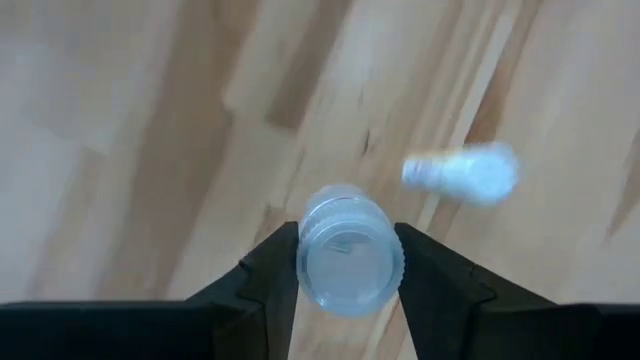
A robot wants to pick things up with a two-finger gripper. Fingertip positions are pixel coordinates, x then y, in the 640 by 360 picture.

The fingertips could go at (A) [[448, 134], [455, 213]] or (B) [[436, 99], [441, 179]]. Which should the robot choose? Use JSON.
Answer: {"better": "A", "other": "finger_hits_object"}

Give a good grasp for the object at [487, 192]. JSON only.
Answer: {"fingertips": [[446, 219], [455, 129]]}

